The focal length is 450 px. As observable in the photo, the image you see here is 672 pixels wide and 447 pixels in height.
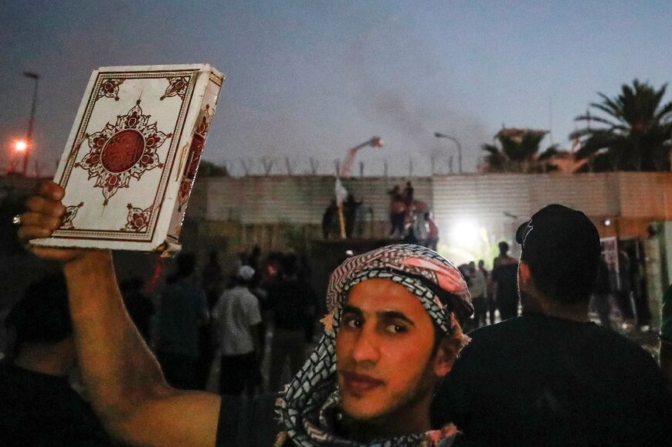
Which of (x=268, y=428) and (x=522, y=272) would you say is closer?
(x=268, y=428)

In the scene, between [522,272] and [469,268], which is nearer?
[522,272]

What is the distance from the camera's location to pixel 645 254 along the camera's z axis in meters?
11.6

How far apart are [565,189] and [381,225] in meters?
8.02

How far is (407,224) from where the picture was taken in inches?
576

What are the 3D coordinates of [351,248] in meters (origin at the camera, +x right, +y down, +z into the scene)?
(0.52, 0.85, 15.60)

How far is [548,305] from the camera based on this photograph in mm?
1909

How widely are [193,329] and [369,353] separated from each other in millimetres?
4225

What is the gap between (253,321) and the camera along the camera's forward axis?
18.1ft

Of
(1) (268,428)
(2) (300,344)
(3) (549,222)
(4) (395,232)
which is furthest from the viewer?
(4) (395,232)

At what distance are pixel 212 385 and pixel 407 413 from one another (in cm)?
612

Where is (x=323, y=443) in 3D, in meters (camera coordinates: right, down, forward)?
(-0.04, 0.66, 1.36)

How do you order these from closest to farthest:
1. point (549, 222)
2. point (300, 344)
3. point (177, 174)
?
point (177, 174) → point (549, 222) → point (300, 344)

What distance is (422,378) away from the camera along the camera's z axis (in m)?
1.41

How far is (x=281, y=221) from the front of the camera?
19.7 meters

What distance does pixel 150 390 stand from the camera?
1.71 metres

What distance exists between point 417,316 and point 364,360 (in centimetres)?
22

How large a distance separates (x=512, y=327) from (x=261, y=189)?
18.7 m

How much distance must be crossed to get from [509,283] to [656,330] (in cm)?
588

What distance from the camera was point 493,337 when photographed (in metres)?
1.86

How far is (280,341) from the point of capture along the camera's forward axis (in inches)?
240

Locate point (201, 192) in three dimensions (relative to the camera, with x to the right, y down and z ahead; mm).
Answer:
(-5889, -1358, 19844)

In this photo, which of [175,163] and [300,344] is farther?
[300,344]
